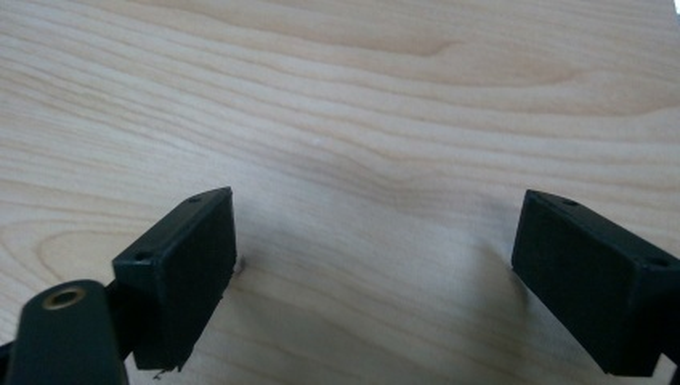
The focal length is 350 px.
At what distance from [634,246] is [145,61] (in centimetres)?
17.0

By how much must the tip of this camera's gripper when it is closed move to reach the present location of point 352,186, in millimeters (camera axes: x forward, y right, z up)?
(3, -5, 8)

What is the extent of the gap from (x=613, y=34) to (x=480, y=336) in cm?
14.5

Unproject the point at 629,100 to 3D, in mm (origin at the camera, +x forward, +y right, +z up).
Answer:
(133, 111, 35)

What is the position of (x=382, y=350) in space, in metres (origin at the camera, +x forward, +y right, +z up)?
(0.094, 0.012, -0.043)

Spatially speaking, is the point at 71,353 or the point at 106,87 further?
the point at 106,87

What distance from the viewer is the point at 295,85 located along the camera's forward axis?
13.7cm

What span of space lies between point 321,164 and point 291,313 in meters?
0.05

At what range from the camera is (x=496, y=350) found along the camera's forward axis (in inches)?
3.69

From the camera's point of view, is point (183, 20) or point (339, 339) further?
point (183, 20)

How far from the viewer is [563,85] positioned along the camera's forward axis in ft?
0.45

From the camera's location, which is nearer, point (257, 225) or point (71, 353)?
point (71, 353)

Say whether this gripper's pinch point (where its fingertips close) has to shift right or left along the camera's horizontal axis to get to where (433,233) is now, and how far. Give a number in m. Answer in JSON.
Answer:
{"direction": "right", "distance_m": 0.020}

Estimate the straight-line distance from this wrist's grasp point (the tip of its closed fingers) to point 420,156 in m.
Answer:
0.03

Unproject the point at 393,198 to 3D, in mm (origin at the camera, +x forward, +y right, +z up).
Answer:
(114, 18, -2)

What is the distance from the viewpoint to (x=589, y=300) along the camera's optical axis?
0.225ft

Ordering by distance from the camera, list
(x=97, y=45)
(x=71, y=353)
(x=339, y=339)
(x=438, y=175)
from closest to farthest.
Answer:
(x=71, y=353) < (x=339, y=339) < (x=438, y=175) < (x=97, y=45)

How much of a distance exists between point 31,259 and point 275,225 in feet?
0.24

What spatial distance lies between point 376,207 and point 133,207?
0.08 m

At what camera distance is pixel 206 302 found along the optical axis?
0.08 metres

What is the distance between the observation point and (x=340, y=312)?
3.86 inches

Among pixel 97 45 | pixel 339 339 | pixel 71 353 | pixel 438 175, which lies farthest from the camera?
pixel 97 45

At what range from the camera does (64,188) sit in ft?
0.38

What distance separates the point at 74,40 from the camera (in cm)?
15.0

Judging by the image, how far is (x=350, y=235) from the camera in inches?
4.25

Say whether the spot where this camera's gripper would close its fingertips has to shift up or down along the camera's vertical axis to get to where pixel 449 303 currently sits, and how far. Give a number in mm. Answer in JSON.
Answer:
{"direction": "down", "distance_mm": 25}

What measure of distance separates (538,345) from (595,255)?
0.133ft
